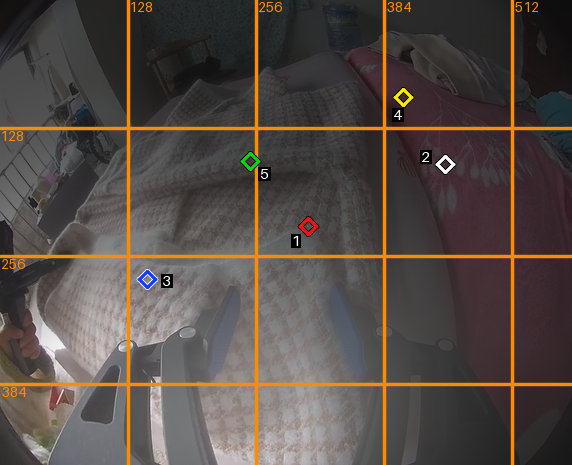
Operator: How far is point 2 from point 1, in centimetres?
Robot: 15.0
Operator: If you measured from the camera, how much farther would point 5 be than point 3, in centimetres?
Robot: 3.9
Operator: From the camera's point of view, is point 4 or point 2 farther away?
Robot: point 4
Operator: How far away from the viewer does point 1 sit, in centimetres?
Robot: 15.6
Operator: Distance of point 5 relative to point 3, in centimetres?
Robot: 12.4
